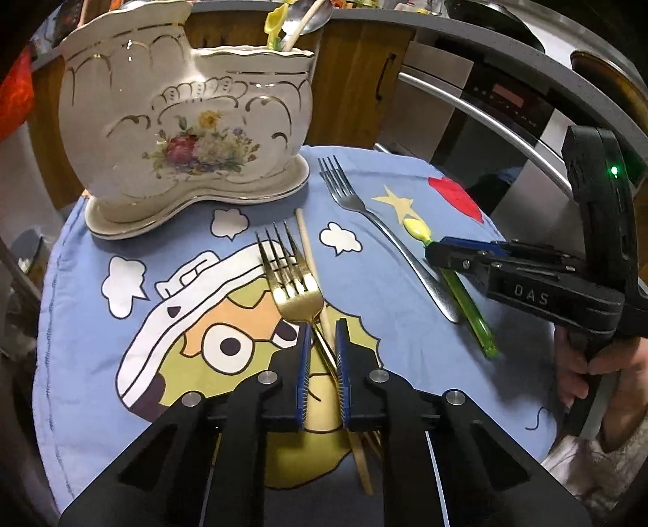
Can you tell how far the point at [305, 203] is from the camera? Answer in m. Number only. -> 0.201
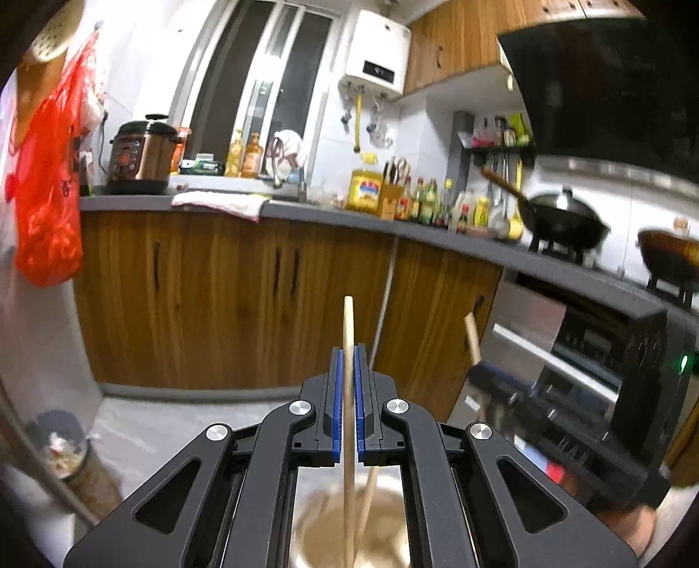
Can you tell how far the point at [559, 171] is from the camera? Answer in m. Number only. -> 0.825
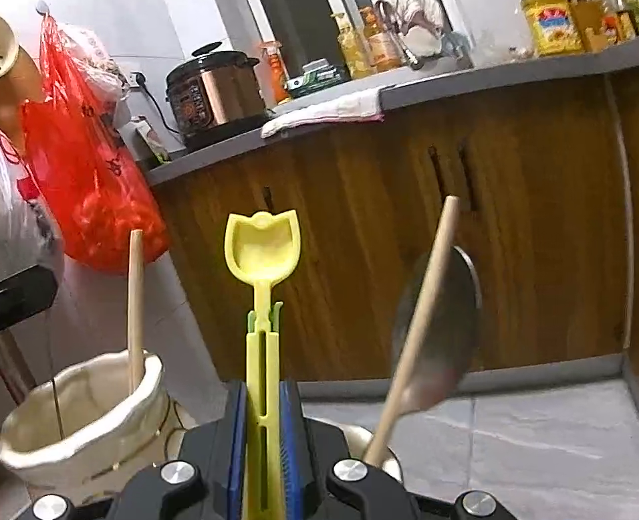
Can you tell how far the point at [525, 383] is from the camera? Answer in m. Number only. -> 0.959
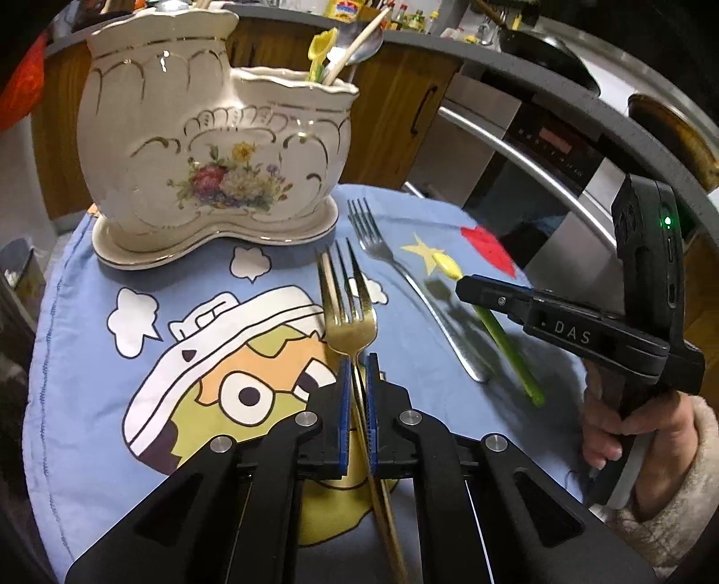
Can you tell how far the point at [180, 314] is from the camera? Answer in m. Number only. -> 0.135
